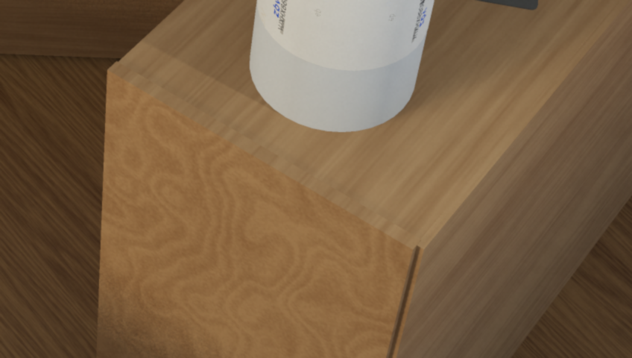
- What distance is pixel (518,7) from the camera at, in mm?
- approximately 890 mm
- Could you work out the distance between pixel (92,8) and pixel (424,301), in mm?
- approximately 457 mm
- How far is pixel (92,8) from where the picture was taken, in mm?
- approximately 1222 mm
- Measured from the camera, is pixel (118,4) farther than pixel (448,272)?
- yes
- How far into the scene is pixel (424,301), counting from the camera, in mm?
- approximately 844 mm
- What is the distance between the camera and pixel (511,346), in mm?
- approximately 1123 mm
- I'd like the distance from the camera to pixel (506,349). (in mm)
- approximately 1112 mm
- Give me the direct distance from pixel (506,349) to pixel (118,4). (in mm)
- approximately 341 mm
